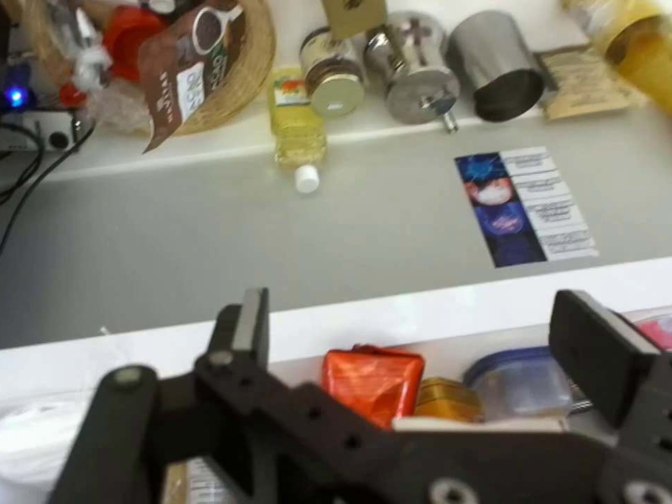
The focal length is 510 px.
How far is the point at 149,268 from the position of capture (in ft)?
2.200

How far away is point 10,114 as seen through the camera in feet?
2.278

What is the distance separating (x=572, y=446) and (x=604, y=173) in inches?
30.47

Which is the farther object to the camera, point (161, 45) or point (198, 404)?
point (161, 45)

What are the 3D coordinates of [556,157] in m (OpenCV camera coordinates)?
(0.328, -0.141, 0.784)

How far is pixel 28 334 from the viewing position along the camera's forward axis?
0.614m

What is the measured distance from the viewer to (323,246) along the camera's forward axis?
2.285 ft

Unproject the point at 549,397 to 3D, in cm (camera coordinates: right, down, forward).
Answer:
(16.9, 11.6, 41.6)

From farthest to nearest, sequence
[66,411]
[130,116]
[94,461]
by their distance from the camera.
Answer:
[130,116], [66,411], [94,461]

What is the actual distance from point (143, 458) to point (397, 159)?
0.728m

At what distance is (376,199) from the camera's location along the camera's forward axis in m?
0.741

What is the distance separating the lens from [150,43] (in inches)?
22.80

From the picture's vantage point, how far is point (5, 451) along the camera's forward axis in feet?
1.150

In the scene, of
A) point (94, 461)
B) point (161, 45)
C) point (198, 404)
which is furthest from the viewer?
point (161, 45)

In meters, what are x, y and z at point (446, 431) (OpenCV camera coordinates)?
(0.021, 0.034, 0.098)

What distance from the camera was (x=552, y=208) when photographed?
0.735 metres

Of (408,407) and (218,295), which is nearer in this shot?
(408,407)

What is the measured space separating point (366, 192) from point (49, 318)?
452 mm

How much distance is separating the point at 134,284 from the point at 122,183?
17.9 cm

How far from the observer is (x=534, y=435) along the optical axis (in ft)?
0.321

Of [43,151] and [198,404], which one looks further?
[43,151]

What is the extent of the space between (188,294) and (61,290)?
6.55 inches

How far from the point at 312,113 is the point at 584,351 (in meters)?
0.645
